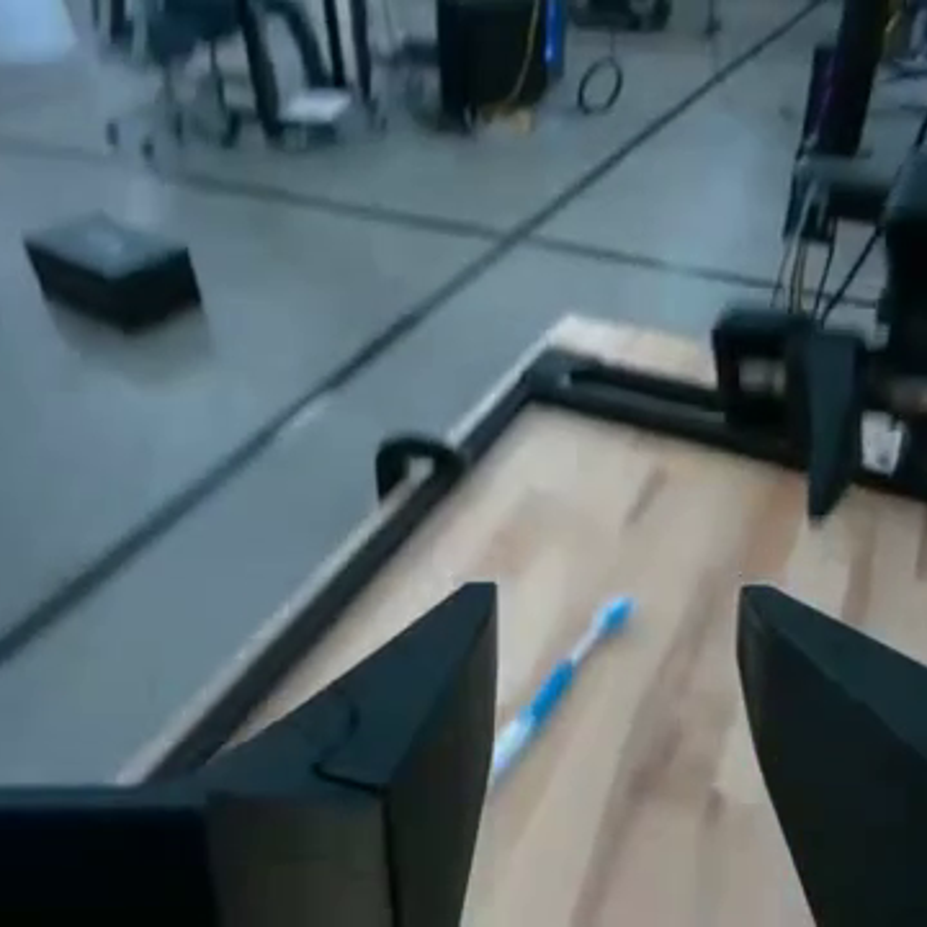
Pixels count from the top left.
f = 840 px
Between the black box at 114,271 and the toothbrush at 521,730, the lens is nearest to the toothbrush.
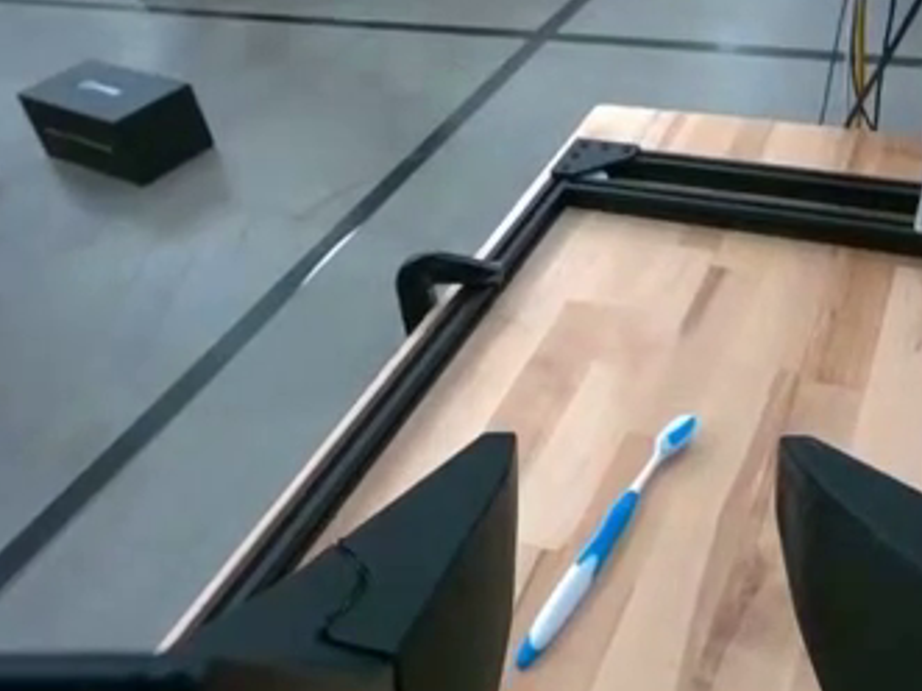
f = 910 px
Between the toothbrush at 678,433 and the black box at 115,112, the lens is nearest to the toothbrush.
